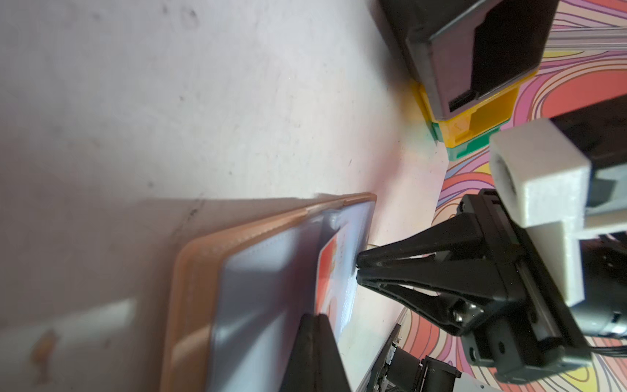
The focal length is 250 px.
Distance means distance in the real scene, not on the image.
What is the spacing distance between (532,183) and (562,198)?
0.042 ft

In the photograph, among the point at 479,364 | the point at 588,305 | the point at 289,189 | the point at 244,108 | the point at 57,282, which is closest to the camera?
the point at 57,282

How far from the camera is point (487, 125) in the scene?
0.278 meters

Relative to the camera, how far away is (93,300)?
2.07 inches

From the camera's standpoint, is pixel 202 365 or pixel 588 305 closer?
pixel 202 365

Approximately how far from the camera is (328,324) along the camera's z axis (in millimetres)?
85

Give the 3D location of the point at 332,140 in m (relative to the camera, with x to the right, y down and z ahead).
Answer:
(0.009, -0.023, 0.111)

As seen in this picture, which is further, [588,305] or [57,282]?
[588,305]

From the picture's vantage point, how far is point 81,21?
0.127 ft

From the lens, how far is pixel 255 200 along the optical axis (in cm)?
8.1

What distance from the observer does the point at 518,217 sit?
0.104m

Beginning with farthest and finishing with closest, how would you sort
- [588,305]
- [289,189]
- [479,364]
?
[479,364], [588,305], [289,189]

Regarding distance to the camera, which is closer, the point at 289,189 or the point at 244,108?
the point at 244,108

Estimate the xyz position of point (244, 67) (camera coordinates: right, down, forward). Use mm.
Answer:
(-18, -31, 63)

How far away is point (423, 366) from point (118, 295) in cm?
55.8

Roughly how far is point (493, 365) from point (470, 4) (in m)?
0.183

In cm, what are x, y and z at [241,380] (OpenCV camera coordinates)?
(-2.6, 6.2, 9.0)

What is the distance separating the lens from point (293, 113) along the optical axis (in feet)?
0.275

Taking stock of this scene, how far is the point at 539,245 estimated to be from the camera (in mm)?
135

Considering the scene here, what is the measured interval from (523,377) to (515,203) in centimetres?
10.6

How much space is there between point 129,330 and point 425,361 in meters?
0.557

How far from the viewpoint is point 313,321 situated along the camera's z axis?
0.087 meters

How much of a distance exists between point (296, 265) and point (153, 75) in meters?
0.077
